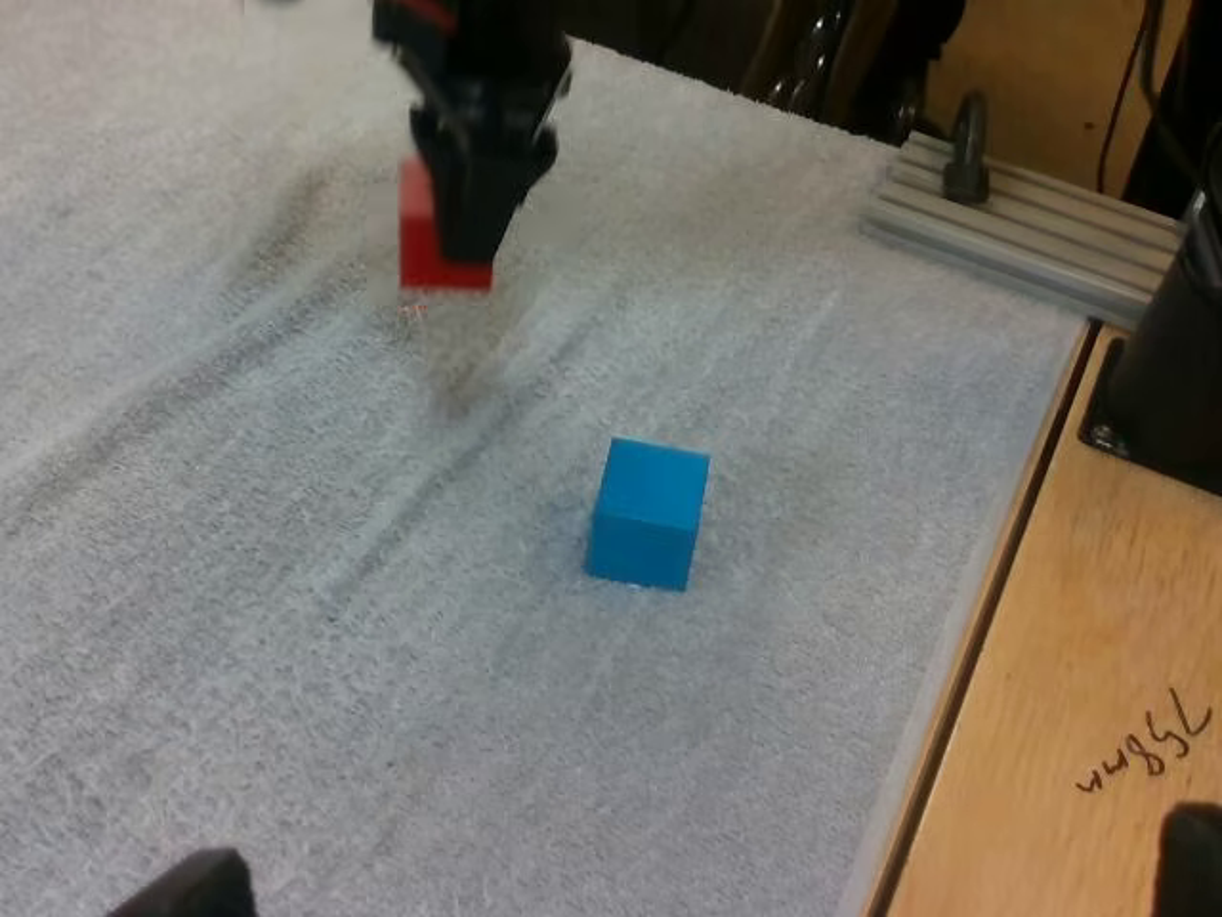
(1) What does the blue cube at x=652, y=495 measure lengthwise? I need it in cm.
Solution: 5.7 cm
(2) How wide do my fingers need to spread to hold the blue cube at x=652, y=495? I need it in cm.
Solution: 4.0 cm
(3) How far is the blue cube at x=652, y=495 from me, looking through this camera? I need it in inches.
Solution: 18.0 in
